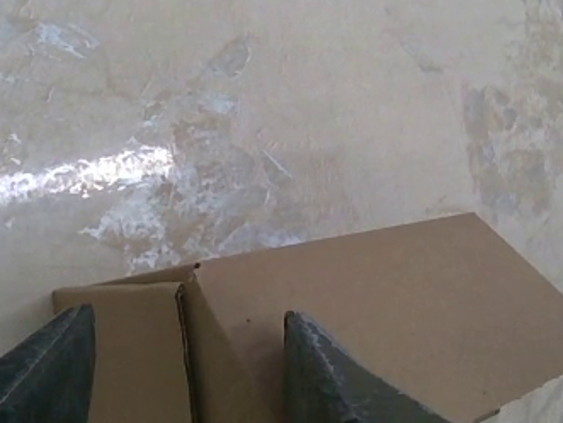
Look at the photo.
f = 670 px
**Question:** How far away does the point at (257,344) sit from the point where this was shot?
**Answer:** 15.1 cm

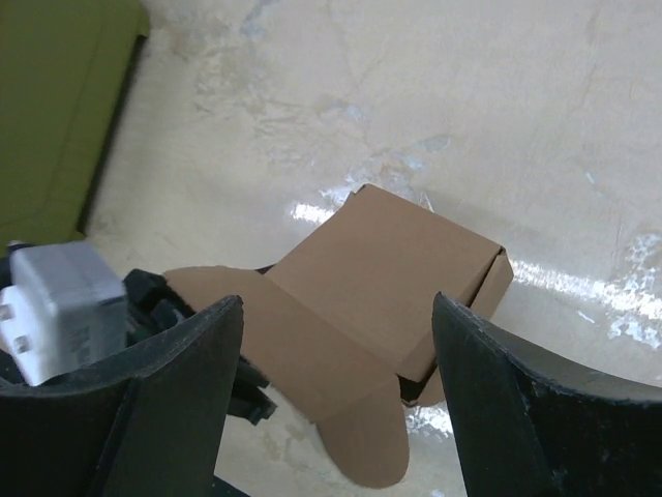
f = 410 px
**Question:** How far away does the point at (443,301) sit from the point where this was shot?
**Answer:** 13.7 cm

